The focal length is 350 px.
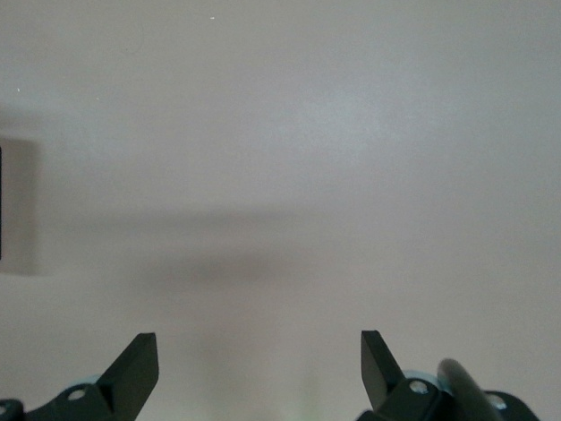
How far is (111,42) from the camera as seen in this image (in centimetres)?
59.6

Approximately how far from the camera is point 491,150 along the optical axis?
59.1 centimetres

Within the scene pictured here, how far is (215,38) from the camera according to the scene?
58.7 centimetres

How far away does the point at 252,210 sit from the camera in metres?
0.625

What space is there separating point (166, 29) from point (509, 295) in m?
0.770

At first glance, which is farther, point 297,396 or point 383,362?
point 297,396

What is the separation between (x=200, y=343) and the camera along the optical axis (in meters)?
0.664

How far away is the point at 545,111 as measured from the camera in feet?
1.898

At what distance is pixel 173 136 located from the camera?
613 millimetres

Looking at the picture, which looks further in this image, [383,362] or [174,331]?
[174,331]

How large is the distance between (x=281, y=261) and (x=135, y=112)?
1.218ft

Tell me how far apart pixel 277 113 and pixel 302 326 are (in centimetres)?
39.3

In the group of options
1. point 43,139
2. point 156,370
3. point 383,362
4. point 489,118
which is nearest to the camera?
point 383,362

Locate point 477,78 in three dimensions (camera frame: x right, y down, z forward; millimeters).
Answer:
(331, -222, 576)

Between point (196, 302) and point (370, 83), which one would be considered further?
point (196, 302)

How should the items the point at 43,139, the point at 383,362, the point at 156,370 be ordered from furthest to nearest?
the point at 43,139 > the point at 156,370 > the point at 383,362

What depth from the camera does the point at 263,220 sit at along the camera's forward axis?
627 mm

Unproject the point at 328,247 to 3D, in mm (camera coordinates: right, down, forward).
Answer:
(87, 67, 628)

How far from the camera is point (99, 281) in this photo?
657 mm

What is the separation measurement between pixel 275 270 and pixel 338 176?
20.4 cm

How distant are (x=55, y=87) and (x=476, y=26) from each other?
729mm

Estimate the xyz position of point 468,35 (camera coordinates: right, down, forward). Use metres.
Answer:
(0.312, -0.291, 0.568)

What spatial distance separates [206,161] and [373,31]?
0.360 metres
